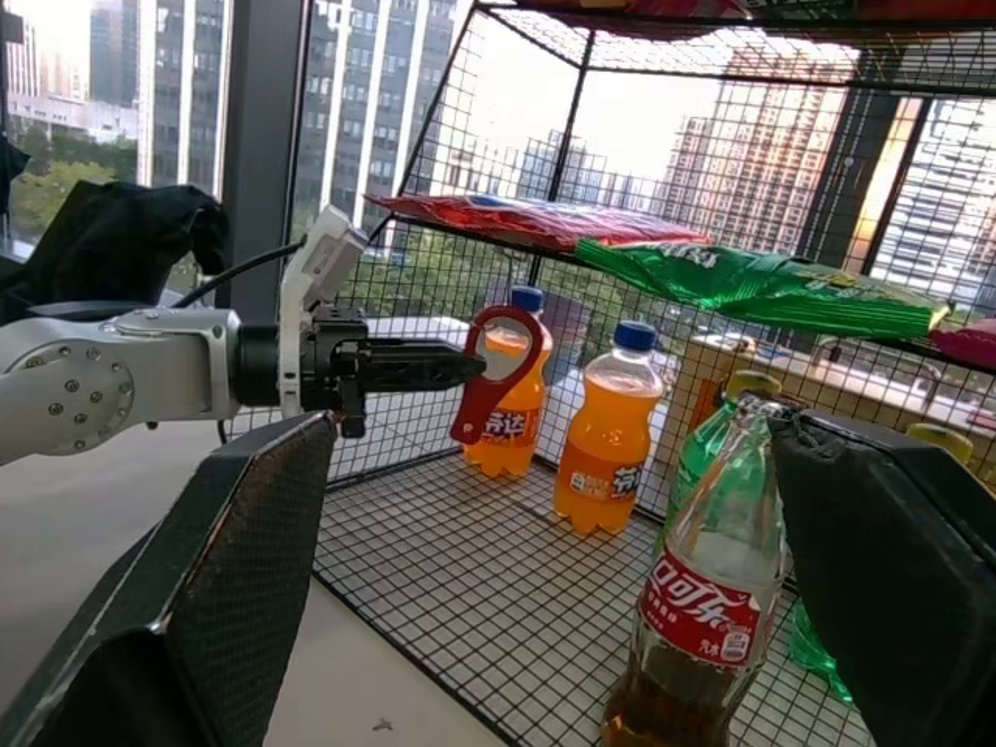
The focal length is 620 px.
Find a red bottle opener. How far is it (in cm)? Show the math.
Location: (486, 389)
Endpoints: (455, 439), (520, 310)
Span in the image = sqrt((520 - 455)**2 + (439 - 310)**2) = 144 px
Real span ~ 8.9 cm
Depth = focal length * real span / span in the image = 620 * 8.9 / 144 = 38.3 cm
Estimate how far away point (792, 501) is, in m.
0.09
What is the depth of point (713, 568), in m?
0.25
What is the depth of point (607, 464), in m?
0.43
